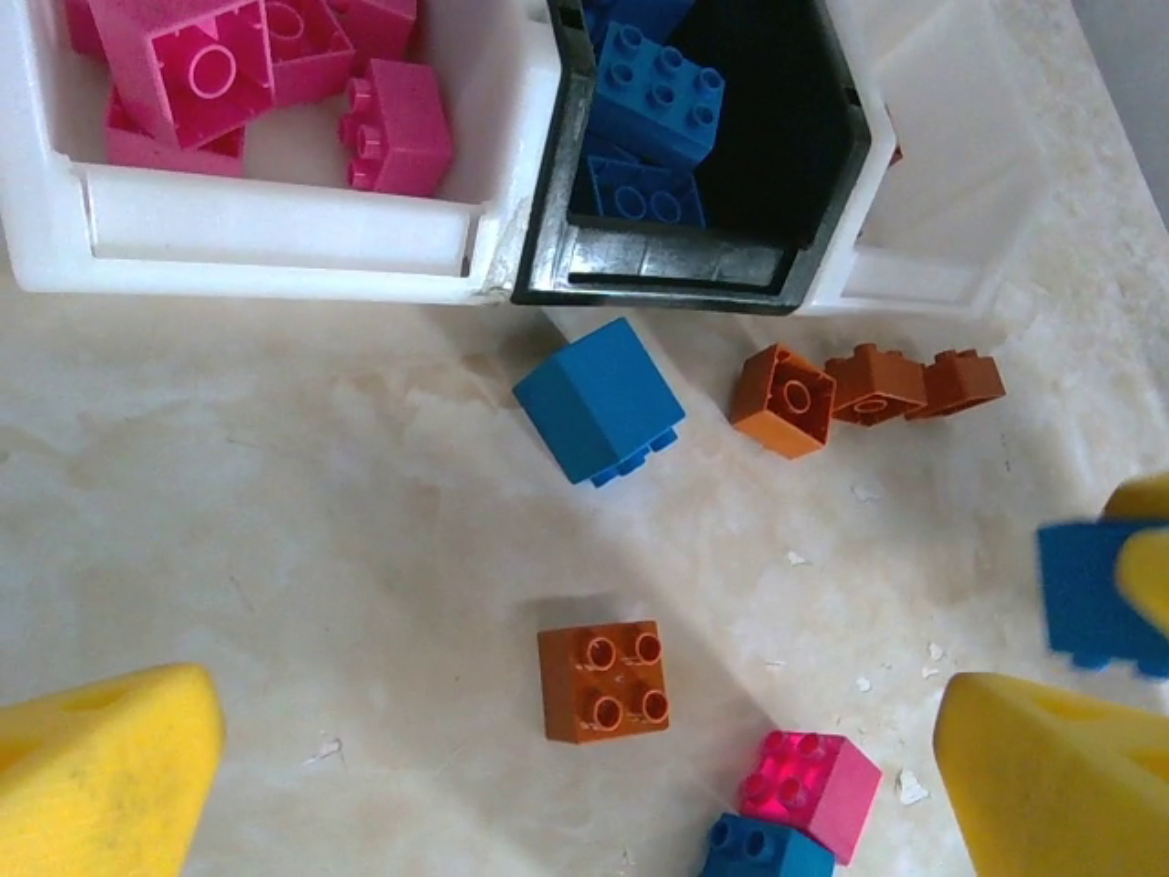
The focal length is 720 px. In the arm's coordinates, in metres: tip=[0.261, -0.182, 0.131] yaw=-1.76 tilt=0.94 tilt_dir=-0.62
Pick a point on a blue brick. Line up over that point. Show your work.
Blue brick: pixel (603, 410)
Spot straight below the gripper: (357, 711)
Offset right in the picture ~ 0.055 m
Offset up in the picture ~ 0.086 m
Picture right, in the arm's axes = (cos(yaw), sin(yaw)) = (cos(-1.76), sin(-1.76)) = (-0.188, -0.982)
Picture up, in the arm's axes = (-sin(yaw), cos(yaw)) = (0.982, -0.188)
Move = offset right * picture right + offset up * picture up = 0.055 * (-0.188, -0.982) + 0.086 * (0.982, -0.188) = (0.074, -0.070) m
Goal = tip + move = (0.261, -0.182) + (0.074, -0.070) = (0.335, -0.252) m
Distance to move = sqrt(0.074**2 + (-0.070)**2) = 0.102 m
Lined up before moving (within 0.02 m)? 0.102 >= 0.02, so no
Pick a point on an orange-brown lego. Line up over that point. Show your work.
Orange-brown lego: pixel (603, 676)
Spot straight below the gripper: (357, 711)
Offset right in the picture ~ 0.063 m
Offset up in the picture ~ 0.010 m
Picture right, in the arm's axes = (cos(yaw), sin(yaw)) = (cos(-1.76), sin(-1.76)) = (-0.188, -0.982)
Picture up, in the arm's axes = (-sin(yaw), cos(yaw)) = (0.982, -0.188)
Move = offset right * picture right + offset up * picture up = 0.063 * (-0.188, -0.982) + 0.010 * (0.982, -0.188) = (-0.002, -0.064) m
Goal = tip + move = (0.261, -0.182) + (-0.002, -0.064) = (0.259, -0.246) m
Distance to move = sqrt((-0.002)**2 + (-0.064)**2) = 0.064 m
Lined up before moving (within 0.02 m)? 0.064 >= 0.02, so no
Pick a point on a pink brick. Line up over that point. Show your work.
Pink brick: pixel (395, 132)
Spot straight below the gripper: (357, 711)
Offset right in the picture ~ -0.017 m, ignoring height (the point only appears right of the landing spot because of the viewpoint)
Offset up in the picture ~ 0.157 m
Picture right, in the arm's axes = (cos(yaw), sin(yaw)) = (cos(-1.76), sin(-1.76)) = (-0.188, -0.982)
Picture up, in the arm's axes = (-sin(yaw), cos(yaw)) = (0.982, -0.188)
Move = offset right * picture right + offset up * picture up = -0.017 * (-0.188, -0.982) + 0.157 * (0.982, -0.188) = (0.157, -0.013) m
Goal = tip + move = (0.261, -0.182) + (0.157, -0.013) = (0.418, -0.195) m
Distance to move = sqrt(0.157**2 + (-0.013)**2) = 0.158 m
Lined up before moving (within 0.02 m)? 0.158 >= 0.02, so no
